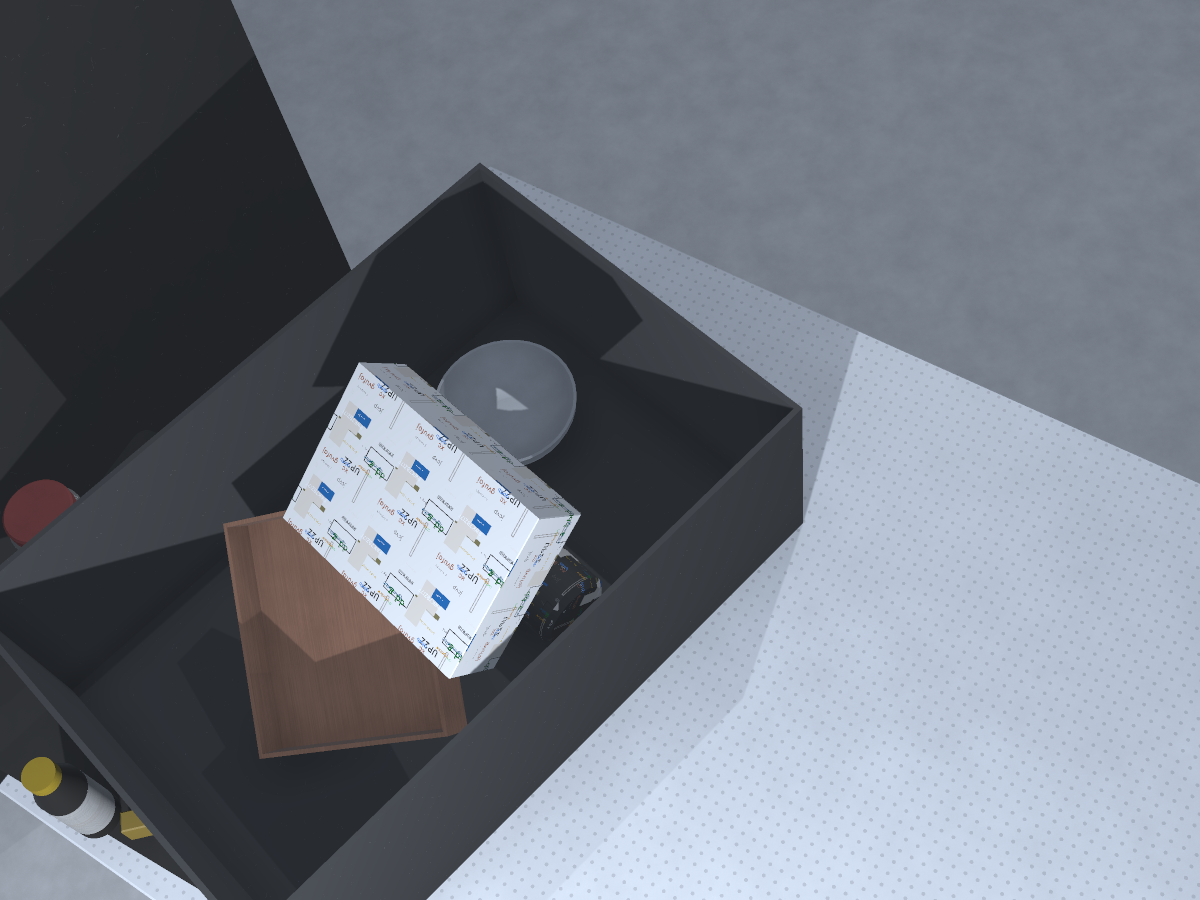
- the box at (429,517) vs the bowl at (514,395) nearer: The box.
- far object the spot at (995,486) vs the spot at (576,179): The spot at (576,179).
- the tray at (326,653) depth (from camera): 1.39 m.
- measured depth of the bottle at (72,797): 1.33 m.
- the spot at (692,504) observed depth: 1.49 m.
- camera range to the spot at (333,168): 2.71 m.
- lens-to-spot at (221,801) distance: 1.41 m.
- camera-to-spot at (323,340) distance: 1.43 m.
